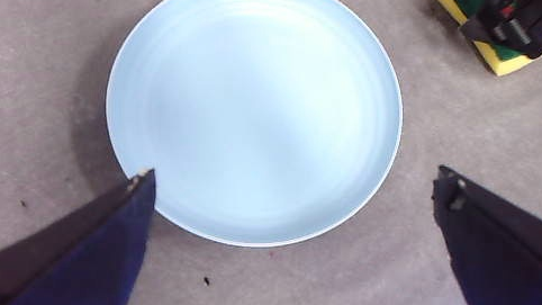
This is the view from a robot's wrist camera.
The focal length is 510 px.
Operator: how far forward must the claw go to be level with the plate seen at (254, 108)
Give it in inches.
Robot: It's 9.2 inches.
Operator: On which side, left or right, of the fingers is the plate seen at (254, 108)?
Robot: Left, no doubt.
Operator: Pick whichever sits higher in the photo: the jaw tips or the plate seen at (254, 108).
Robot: In the photo, the plate seen at (254, 108) appears higher than the jaw tips.
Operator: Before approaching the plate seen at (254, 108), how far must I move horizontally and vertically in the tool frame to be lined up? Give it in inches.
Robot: Move 1.2 inches left and 3.0 inches down.
